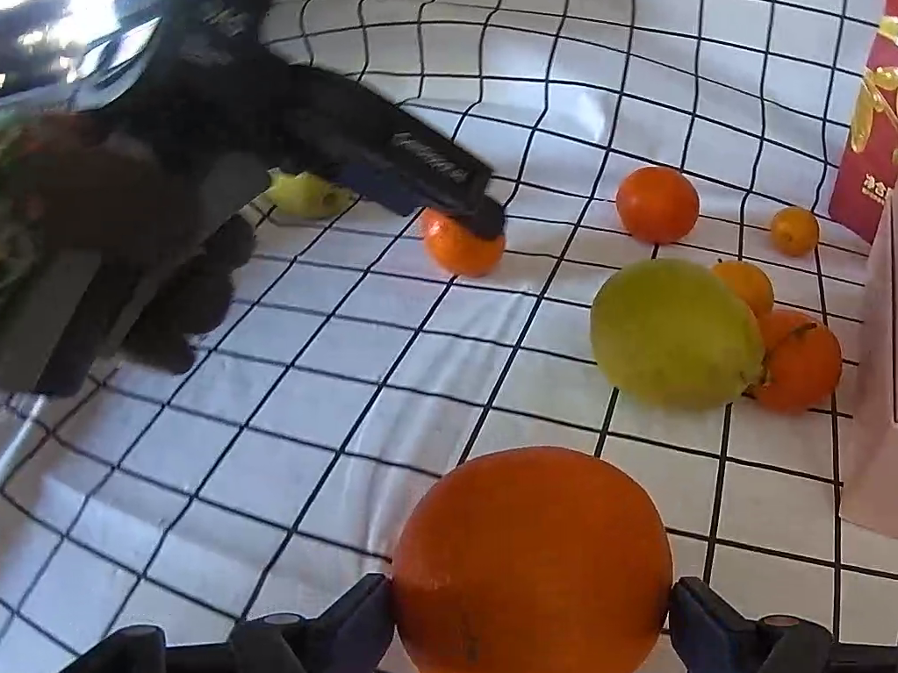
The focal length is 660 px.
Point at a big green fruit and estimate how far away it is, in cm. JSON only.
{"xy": [676, 339], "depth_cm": 22.7}
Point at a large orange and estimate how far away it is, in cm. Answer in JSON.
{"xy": [534, 564], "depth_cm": 11.0}
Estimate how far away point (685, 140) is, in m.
0.379
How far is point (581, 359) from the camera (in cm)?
28.9
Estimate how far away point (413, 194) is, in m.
0.217
